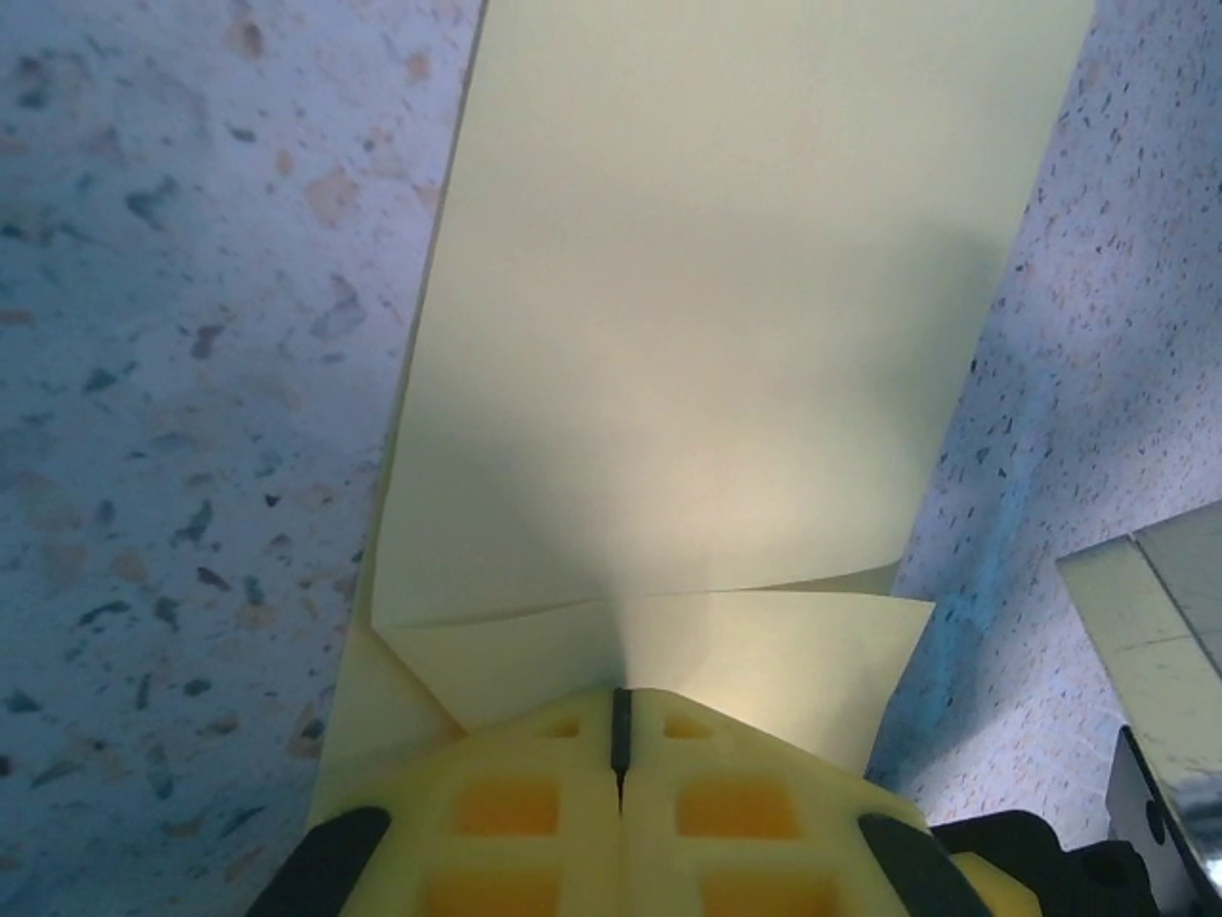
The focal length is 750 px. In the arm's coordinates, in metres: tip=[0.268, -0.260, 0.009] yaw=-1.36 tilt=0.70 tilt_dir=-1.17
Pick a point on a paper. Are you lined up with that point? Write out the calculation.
Paper: pixel (732, 218)
Spot straight below the gripper: (610, 722)
Gap right in the picture ~ 0.017 m
Gap up in the picture ~ 0.061 m
Picture right, in the arm's axes = (cos(yaw), sin(yaw)) = (cos(-1.36), sin(-1.36)) = (0.209, -0.978)
Picture up, in the arm's axes = (-sin(yaw), cos(yaw)) = (0.978, 0.209)
Move = gap right * picture right + gap up * picture up = 0.017 * (0.209, -0.978) + 0.061 * (0.978, 0.209) = (0.063, -0.004) m
Goal = tip + move = (0.268, -0.260) + (0.063, -0.004) = (0.331, -0.264) m
Length of the move = sqrt(0.063**2 + (-0.004)**2) = 0.063 m
Lined up (within 0.02 m)? 0.063 >= 0.02, so no
